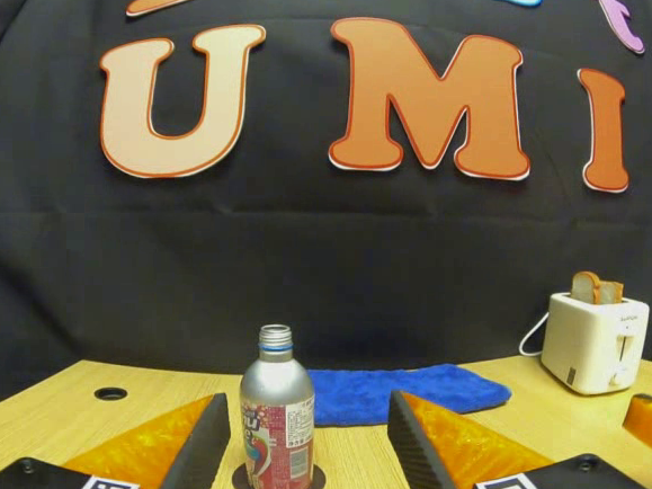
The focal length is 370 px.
Operator: Checking: how far is the surface at 349,151 from my camera right now? No need to be exact.
Robot: 54 cm or so.
Operator: Checking: how far is the surface at 431,158 from my camera right now? No need to be exact.
Robot: 56 cm or so.
Operator: Checking: how far is the surface at 482,375 from my camera right now? No need to be exact.
Robot: 56 cm or so.
